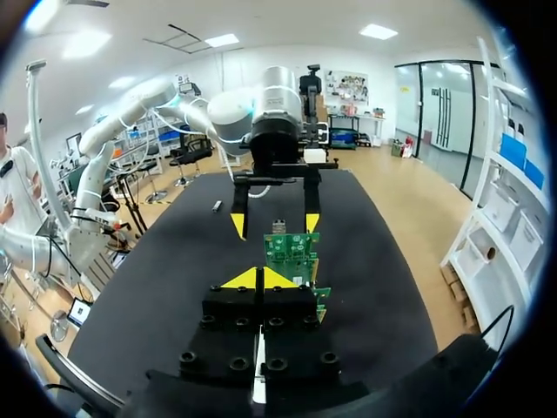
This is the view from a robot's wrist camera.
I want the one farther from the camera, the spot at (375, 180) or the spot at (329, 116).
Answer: Seen from the camera, of the spot at (375, 180) and the spot at (329, 116) the further one is the spot at (329, 116).
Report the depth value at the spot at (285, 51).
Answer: The depth of the spot at (285, 51) is 9.9ft.
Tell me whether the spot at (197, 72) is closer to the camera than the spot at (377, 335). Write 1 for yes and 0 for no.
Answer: 0
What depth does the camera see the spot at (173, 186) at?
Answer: From where the picture was taken, the spot at (173, 186) is about 8.9ft away.
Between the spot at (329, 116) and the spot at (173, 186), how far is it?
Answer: The segment joining the spot at (173, 186) and the spot at (329, 116) has a length of 11.3ft.
